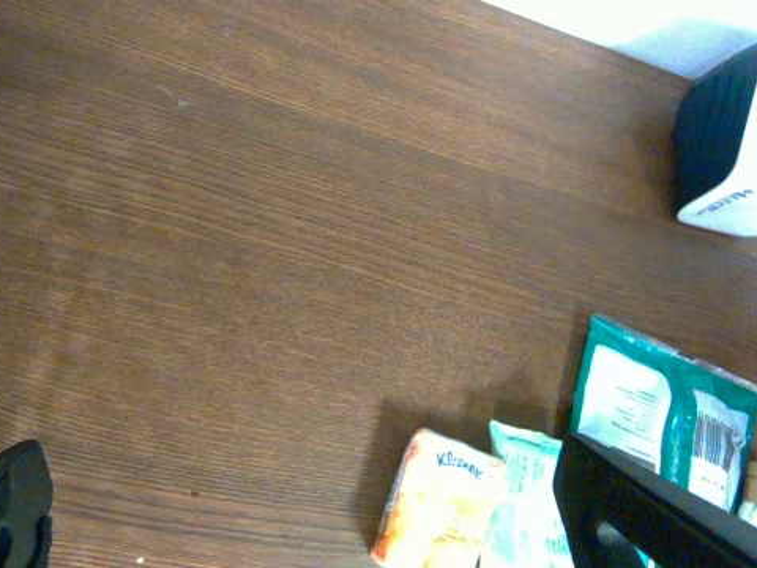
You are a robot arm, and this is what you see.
Which answer, right or left, is the mistaken side of the gripper where the barcode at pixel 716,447 sits in the camera view? Left
Pulling the light green packet at pixel 663,407 to centre it in the picture: is the leading edge its left or right side? Left
If a printed copy of the photo were rotated by 180 degrees once, where would the barcode be, left or right? Left
